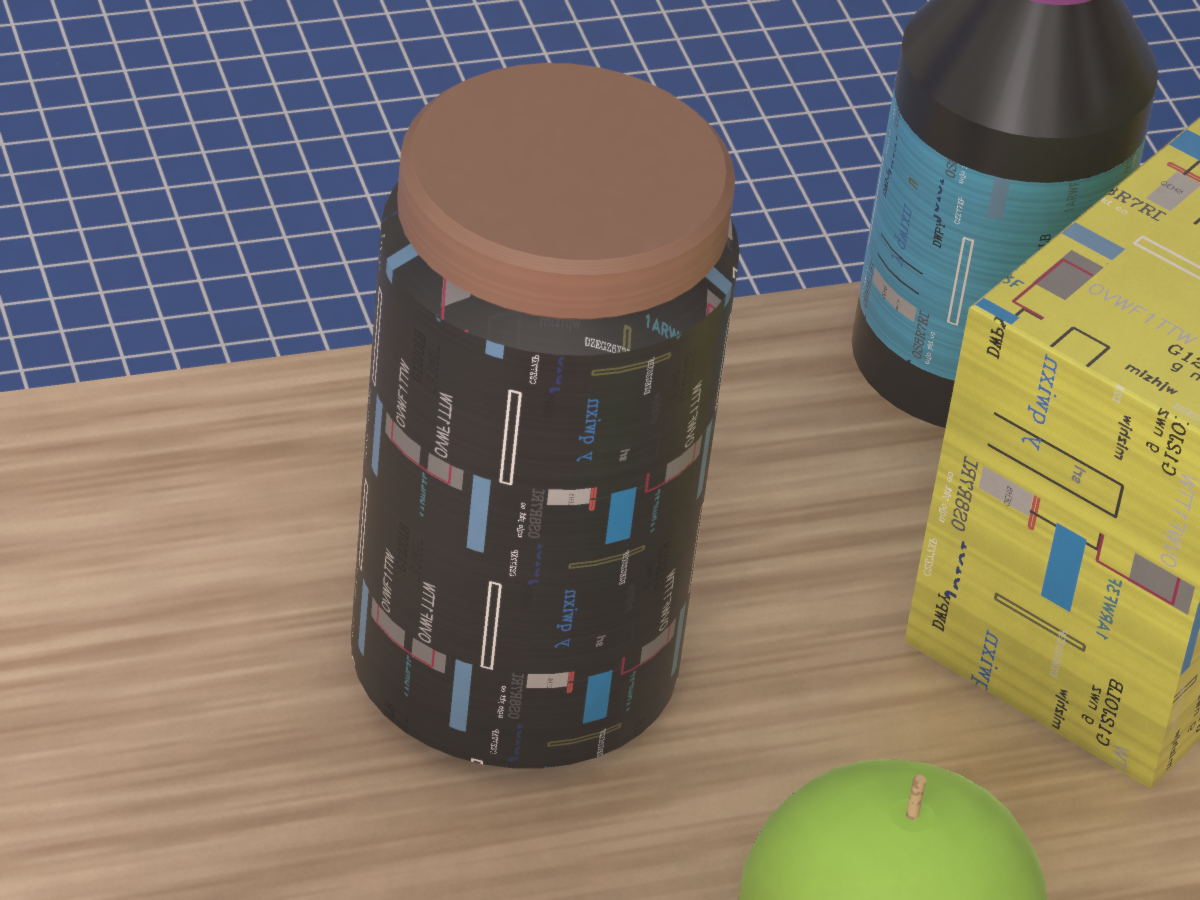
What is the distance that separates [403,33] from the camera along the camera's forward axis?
2.157m

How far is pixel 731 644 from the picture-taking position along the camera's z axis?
949mm

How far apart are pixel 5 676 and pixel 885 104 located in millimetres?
1277

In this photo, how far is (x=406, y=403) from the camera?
856 millimetres

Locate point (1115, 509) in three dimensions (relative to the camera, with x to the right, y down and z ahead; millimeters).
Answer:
(107, 12, 891)

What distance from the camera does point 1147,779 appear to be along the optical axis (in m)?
0.926

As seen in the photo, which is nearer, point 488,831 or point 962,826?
point 962,826

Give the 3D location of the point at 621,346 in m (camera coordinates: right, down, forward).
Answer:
(0.004, -0.020, 0.832)

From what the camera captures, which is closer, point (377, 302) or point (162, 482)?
point (377, 302)

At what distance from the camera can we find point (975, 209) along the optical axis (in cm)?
96.6

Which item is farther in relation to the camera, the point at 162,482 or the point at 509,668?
the point at 162,482

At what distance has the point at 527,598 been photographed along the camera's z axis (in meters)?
0.873

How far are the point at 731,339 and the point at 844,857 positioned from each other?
0.223 metres

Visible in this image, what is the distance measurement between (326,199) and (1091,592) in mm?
1179

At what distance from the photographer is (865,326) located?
1.014 metres

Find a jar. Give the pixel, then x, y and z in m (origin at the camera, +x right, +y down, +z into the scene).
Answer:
(541, 412), at (-0.011, -0.007, 0.839)

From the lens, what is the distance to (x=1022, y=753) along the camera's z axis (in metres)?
0.932

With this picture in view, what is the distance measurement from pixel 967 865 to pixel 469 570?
0.393 feet
